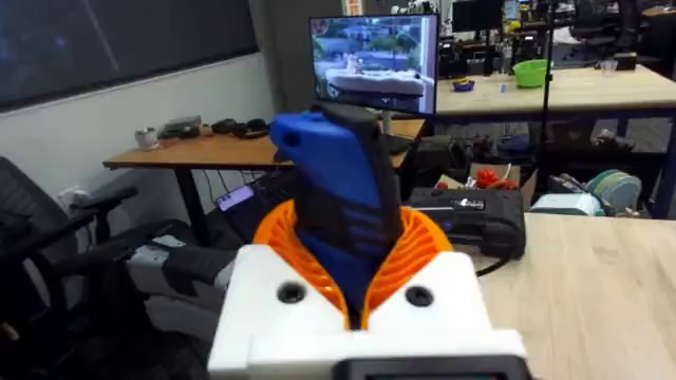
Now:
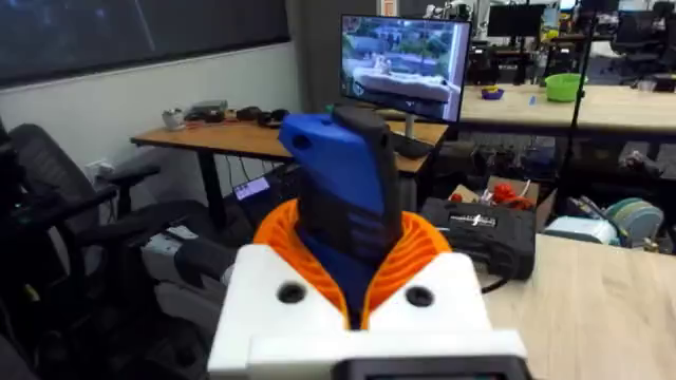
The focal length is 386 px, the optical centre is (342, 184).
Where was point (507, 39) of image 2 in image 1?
[472, 34]
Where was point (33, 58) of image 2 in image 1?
out of view
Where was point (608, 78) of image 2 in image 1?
[571, 63]
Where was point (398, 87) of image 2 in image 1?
[373, 84]
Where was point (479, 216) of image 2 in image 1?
[466, 201]
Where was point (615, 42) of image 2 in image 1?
[574, 29]
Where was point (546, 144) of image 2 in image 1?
[520, 131]
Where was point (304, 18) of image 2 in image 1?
[271, 27]
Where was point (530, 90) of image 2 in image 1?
[500, 79]
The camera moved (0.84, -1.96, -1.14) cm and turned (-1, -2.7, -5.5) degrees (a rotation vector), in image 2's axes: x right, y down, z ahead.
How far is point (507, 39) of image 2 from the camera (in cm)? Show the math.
Match in image 1: (472, 34)
Lens distortion: small
Without the rotation = (472, 34) rotated by (1, 2.7, 5.5) degrees = (508, 38)
Shift in x = 508 - 507 = 1 px, too small to triangulate
Depth: about 479.7 cm
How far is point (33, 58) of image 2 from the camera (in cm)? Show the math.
Match in image 1: out of view, so can't triangulate
Depth: about 180.2 cm
